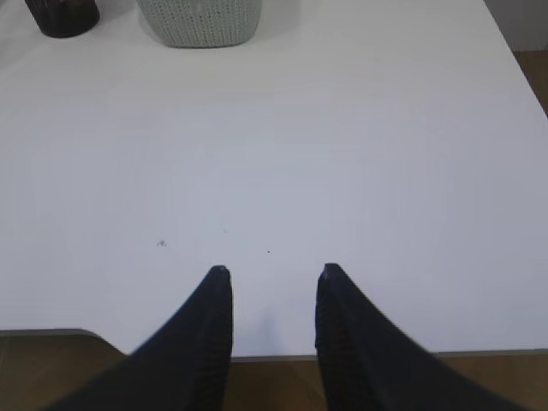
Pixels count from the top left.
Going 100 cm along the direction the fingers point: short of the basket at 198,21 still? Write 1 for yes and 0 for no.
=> 0
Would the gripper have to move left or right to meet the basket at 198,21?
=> left
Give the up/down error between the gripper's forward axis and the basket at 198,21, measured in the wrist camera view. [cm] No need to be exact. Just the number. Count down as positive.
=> -5
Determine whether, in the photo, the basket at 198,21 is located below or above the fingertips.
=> above
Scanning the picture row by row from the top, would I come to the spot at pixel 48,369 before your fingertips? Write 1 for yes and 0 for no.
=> 0
